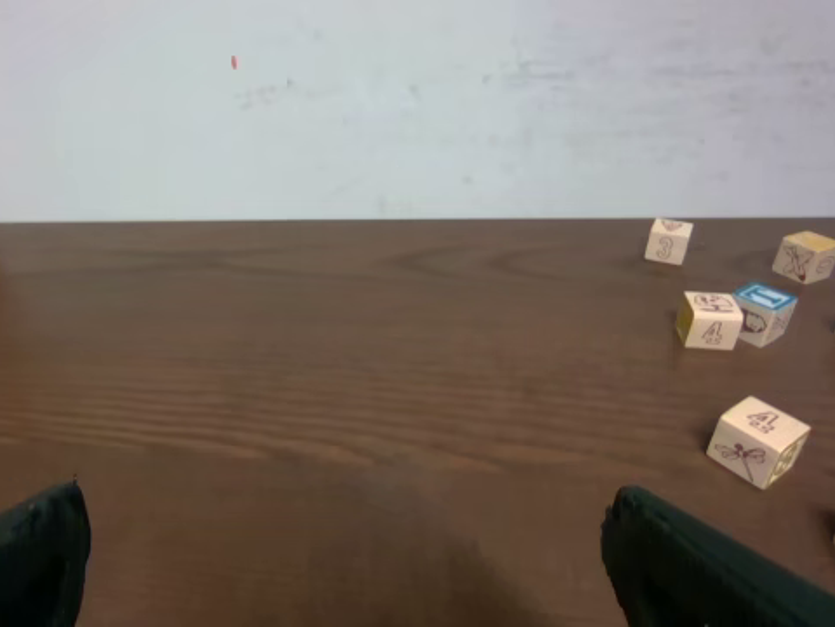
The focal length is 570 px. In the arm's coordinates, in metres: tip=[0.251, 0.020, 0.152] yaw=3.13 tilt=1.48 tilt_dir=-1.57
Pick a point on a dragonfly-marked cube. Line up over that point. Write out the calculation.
Dragonfly-marked cube: at (757, 438)
Spot straight below the gripper: below the image
Gap right in the image ≈ 0.199 m
Gap up in the image ≈ 0.144 m
Image right, in the arm's axes = (cos(yaw), sin(yaw)) = (cos(3.13), sin(3.13)) = (-1.000, 0.012)
Image up, in the arm's axes = (-sin(yaw), cos(yaw)) = (-0.012, -1.000)
Move = gap right · image right + gap up · image up = 0.199 · (-1.000, 0.012) + 0.144 · (-0.012, -1.000) = (-0.201, -0.142) m
New position = tip + move = (0.251, 0.020) + (-0.201, -0.142) = (0.050, -0.122) m
Length of the move = √((-0.201)² + (-0.142)²) = 0.246 m
Lined up to begin with (within 0.02 m)? 0.246 ≥ 0.02, so no
